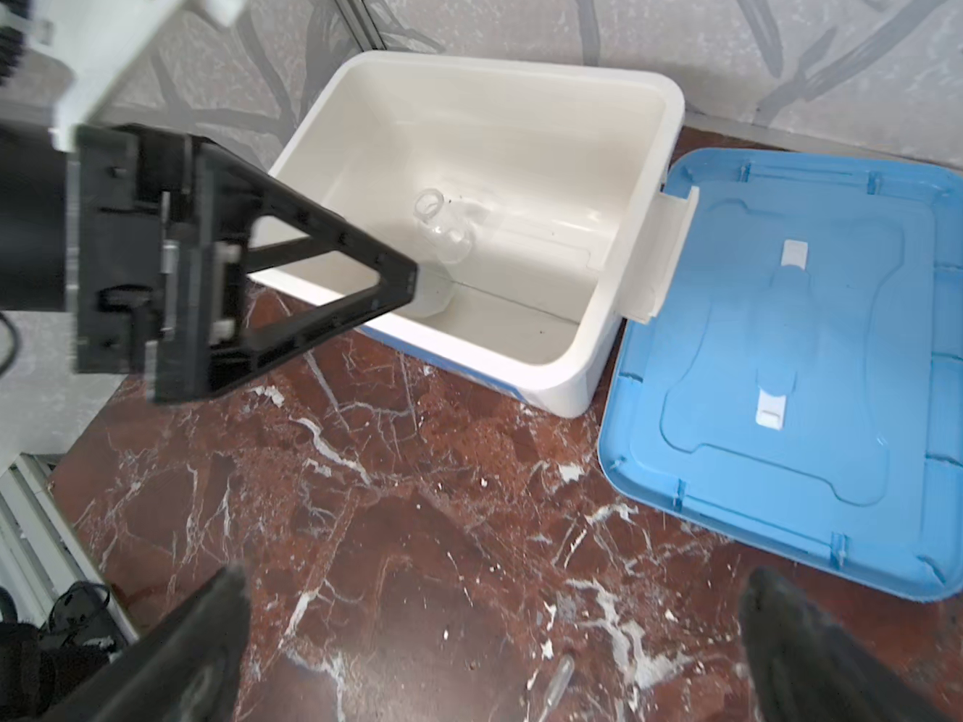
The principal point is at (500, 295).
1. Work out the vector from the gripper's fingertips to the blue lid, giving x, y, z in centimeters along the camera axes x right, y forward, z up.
(24.3, 29.2, -3.1)
